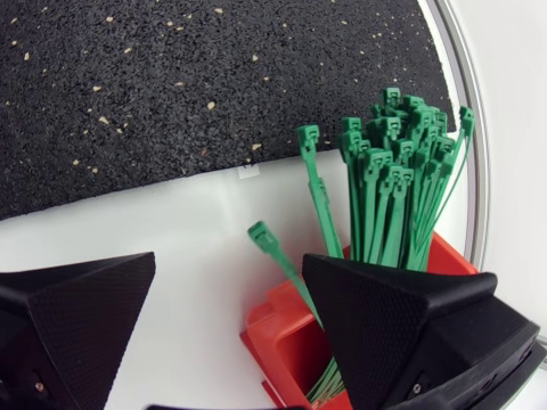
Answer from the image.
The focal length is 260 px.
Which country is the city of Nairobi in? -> Kenya
How much extra distance from the camera does pixel <393, 29> have compared with pixel <149, 24>? Measure in inches. A rough figure will do. Spell it out. -> Four inches.
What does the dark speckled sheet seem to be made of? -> Rubber
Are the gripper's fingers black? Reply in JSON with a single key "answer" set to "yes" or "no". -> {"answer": "yes"}
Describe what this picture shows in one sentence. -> A black gripper is over a red bin holding a bunch of green cable ties, on a white surface beside a black speckled mat.
The red box near <276, 335> or pixel <170, 207>: which one is farther away from the camera? -> Pixel <170, 207>.
